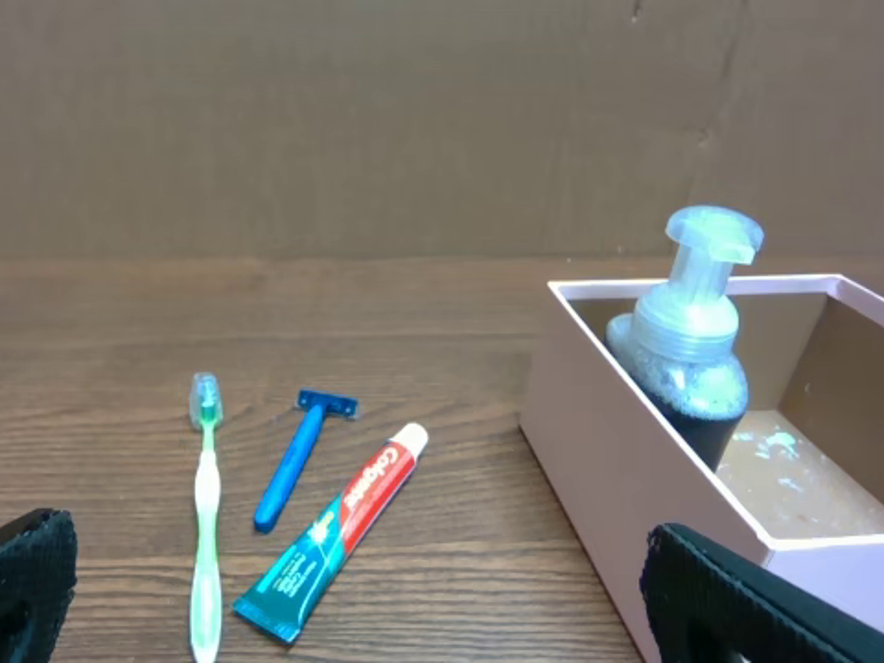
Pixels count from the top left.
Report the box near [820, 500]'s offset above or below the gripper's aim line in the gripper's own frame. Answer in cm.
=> Down: 15.8 cm.
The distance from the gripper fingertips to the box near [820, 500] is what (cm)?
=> 35.9 cm.
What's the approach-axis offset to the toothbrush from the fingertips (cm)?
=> 24.2 cm.
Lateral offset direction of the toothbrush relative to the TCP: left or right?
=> Left.
